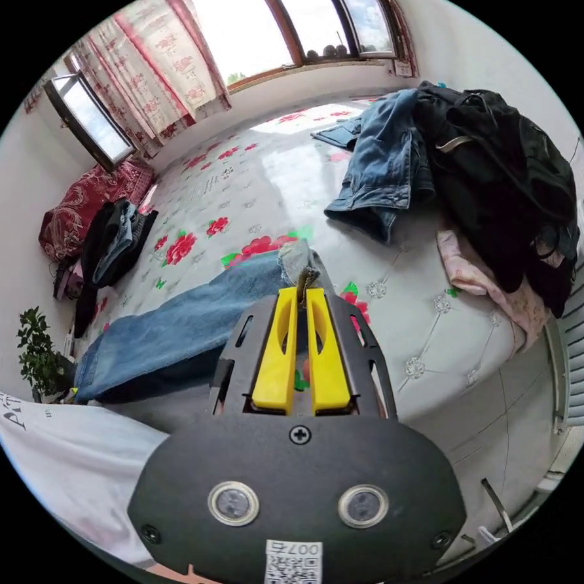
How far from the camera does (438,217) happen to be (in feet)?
1.114

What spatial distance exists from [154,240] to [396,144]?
998 millimetres

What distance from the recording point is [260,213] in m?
0.529

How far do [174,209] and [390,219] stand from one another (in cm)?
100.3

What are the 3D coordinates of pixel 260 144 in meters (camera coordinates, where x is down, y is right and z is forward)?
(-0.858, -0.183, 0.861)

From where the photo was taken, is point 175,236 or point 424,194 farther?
point 175,236

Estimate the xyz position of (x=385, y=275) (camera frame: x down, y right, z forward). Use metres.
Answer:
(-0.032, 0.179, 0.326)

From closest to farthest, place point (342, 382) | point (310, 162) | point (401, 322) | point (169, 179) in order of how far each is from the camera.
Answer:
point (342, 382)
point (401, 322)
point (310, 162)
point (169, 179)

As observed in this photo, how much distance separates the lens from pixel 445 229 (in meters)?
0.315

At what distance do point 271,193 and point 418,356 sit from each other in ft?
1.982

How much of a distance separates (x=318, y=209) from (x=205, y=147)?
164.7 centimetres

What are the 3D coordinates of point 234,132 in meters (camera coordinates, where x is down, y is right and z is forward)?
(-1.426, -0.516, 1.234)

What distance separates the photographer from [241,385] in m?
0.064

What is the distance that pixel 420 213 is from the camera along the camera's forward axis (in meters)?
0.362

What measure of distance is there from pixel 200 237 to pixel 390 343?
24.87 inches

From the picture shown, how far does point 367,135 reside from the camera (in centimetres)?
31.2

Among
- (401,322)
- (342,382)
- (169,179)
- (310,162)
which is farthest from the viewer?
(169,179)

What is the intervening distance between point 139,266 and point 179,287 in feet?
1.362

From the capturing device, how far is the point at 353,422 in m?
0.046

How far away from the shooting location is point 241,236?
1.656 ft

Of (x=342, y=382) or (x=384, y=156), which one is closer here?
(x=342, y=382)

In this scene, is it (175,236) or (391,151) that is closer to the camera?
(391,151)

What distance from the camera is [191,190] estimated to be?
84.8cm
